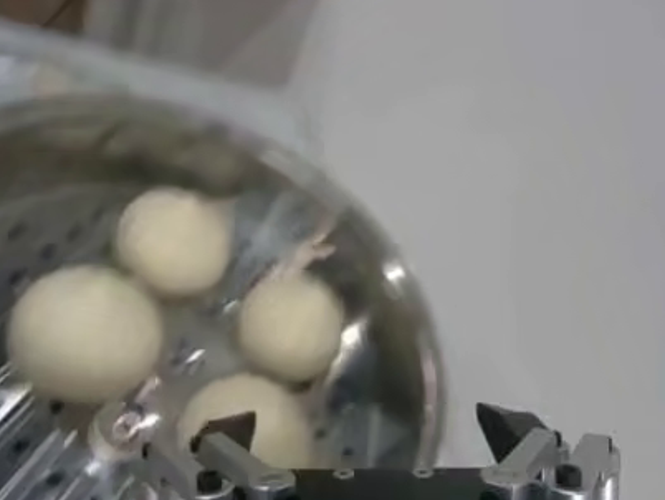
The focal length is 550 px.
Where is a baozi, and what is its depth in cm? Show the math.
Location: (85, 330)
Edge pixels: (85, 265), (85, 403)
Size in the image = 403 - 265 = 138 px
True size ≈ 7.1 cm
Distance from the camera = focal length * true size / size in the image = 550 * 7.1 / 138 = 28.3 cm
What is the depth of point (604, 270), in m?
0.475
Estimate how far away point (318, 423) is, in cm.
35.5
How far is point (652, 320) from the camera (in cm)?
44.2
